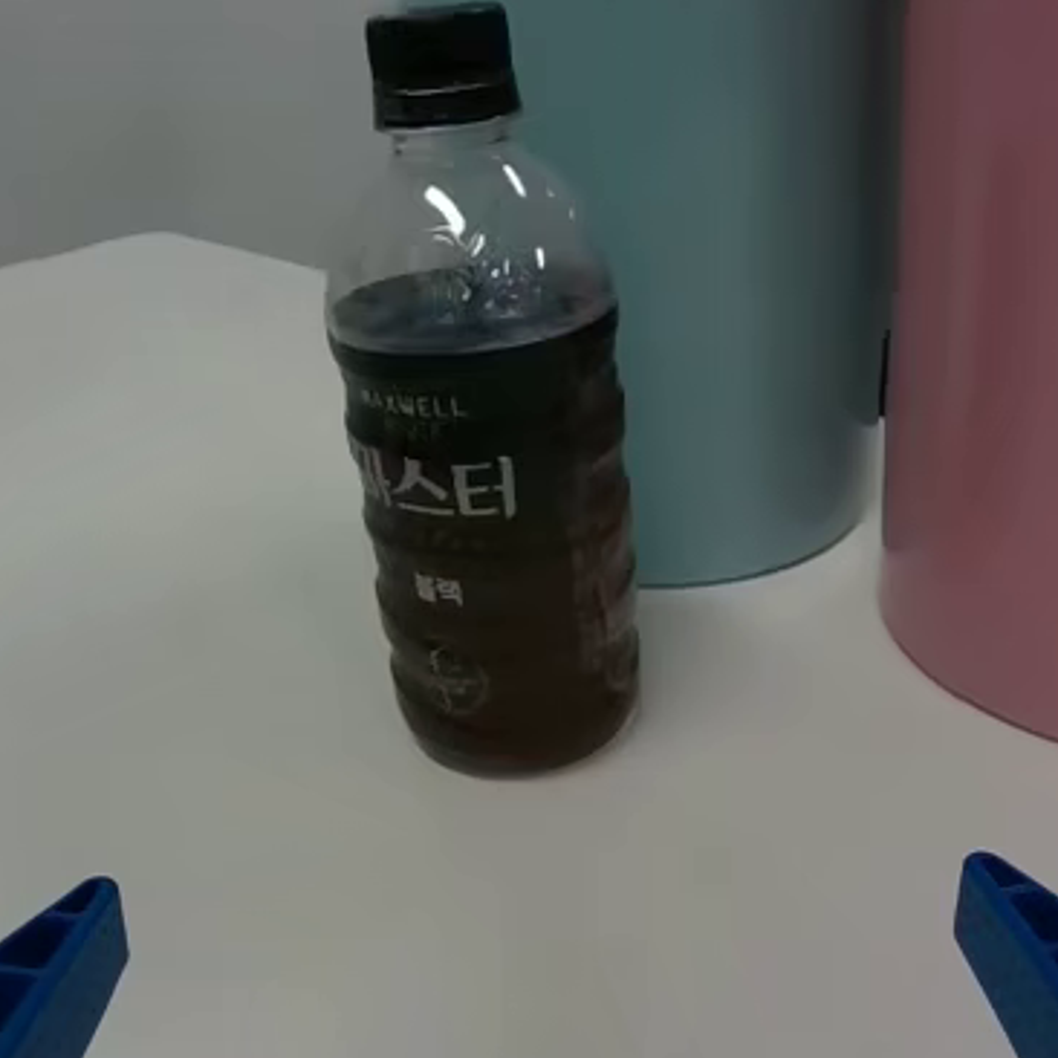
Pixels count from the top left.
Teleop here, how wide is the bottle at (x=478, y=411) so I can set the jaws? Approx. 6.4 centimetres
